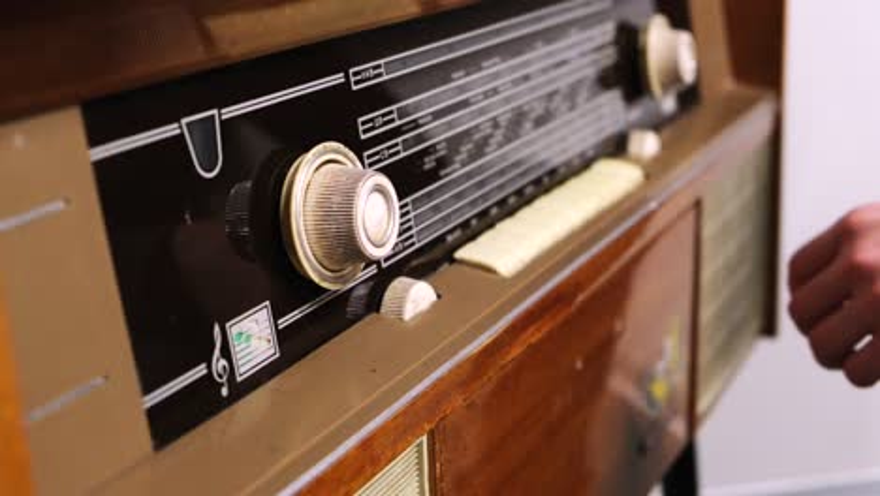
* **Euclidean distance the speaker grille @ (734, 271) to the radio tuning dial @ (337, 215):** 16.6 inches
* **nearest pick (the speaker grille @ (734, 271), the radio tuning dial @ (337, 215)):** The radio tuning dial
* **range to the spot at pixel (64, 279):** 21.7 inches
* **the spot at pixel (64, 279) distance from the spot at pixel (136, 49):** 3.5 inches
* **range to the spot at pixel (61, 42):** 21.2 inches
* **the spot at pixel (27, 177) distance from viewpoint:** 21.3 inches
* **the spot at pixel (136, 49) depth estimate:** 22.0 inches
